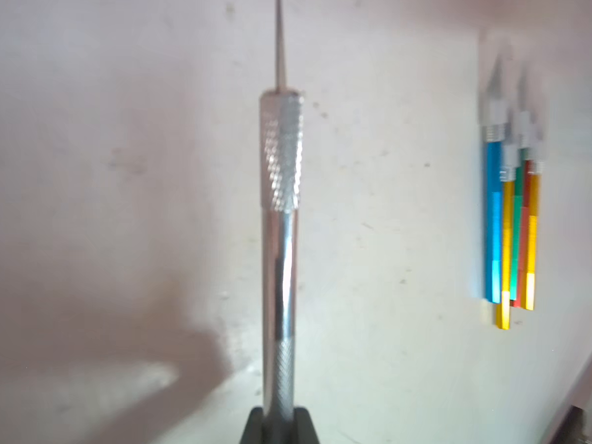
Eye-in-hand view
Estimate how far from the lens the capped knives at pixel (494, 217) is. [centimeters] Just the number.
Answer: 20.5
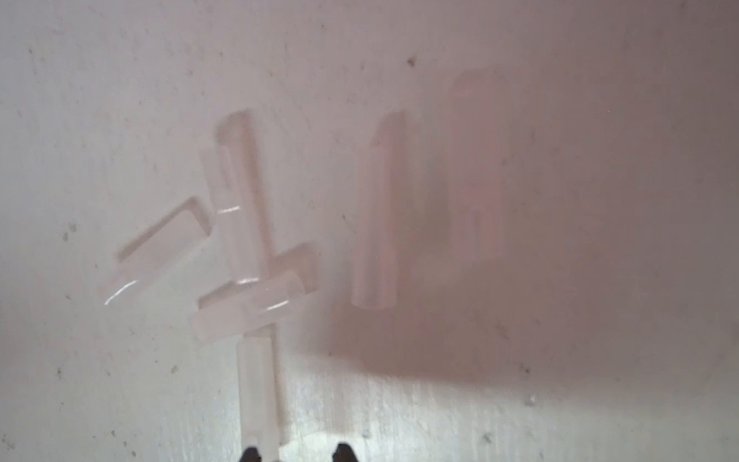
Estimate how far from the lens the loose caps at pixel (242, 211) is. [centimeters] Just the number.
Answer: 11.7
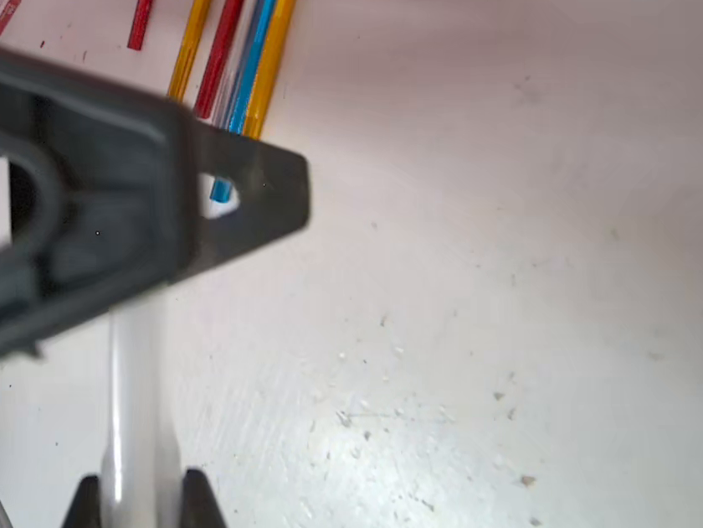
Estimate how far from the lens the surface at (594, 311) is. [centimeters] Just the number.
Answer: 18.5
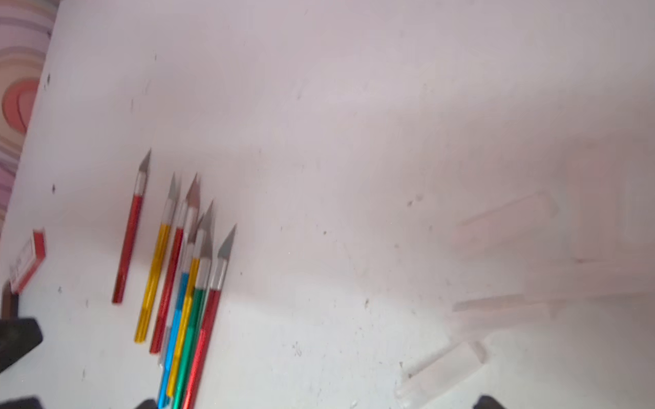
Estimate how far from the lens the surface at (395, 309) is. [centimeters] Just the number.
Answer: 18.1
